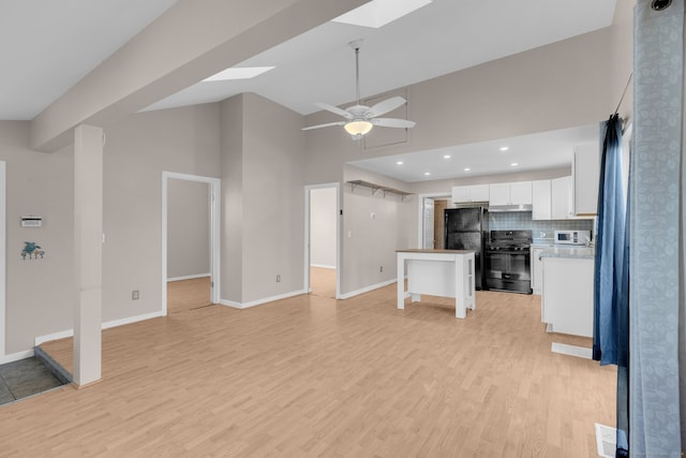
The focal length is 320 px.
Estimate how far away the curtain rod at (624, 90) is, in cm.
271.9
